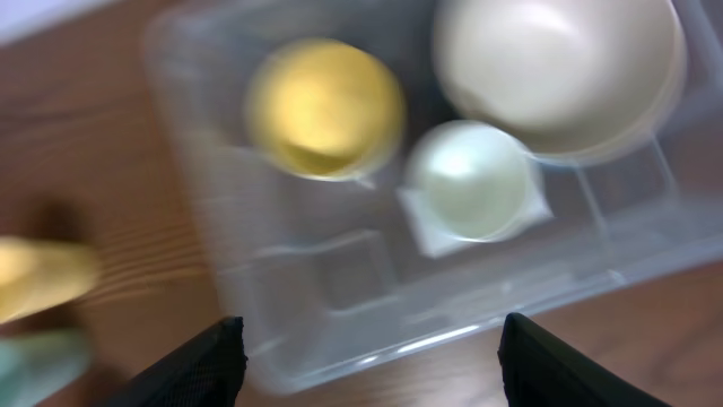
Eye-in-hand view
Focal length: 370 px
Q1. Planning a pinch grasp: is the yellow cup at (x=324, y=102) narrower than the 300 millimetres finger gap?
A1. yes

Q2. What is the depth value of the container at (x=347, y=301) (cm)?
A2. about 38 centimetres

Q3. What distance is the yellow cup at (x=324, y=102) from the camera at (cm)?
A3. about 36 centimetres

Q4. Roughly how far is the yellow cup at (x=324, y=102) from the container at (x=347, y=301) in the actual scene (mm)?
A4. about 202 millimetres

